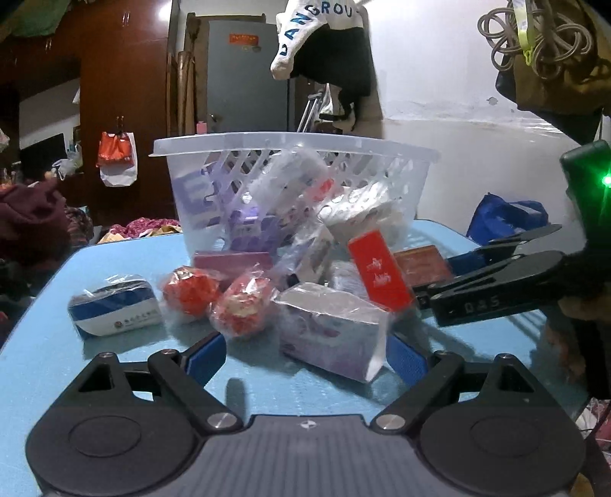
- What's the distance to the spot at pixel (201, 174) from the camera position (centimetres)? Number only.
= 21.4
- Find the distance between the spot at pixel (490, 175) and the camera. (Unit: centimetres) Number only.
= 67.6
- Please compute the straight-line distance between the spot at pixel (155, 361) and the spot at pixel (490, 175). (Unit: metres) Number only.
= 0.897
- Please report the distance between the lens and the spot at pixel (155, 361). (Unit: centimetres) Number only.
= 8.7
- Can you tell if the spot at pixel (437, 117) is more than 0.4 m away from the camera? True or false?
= true
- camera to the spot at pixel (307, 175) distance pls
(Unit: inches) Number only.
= 9.3
